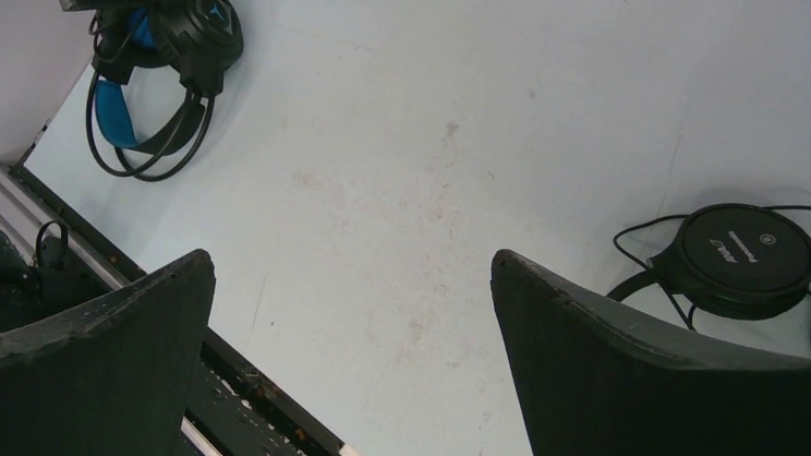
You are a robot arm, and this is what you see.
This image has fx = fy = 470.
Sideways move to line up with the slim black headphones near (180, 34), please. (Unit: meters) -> 0.17 m left
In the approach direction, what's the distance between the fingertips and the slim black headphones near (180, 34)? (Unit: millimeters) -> 336 mm
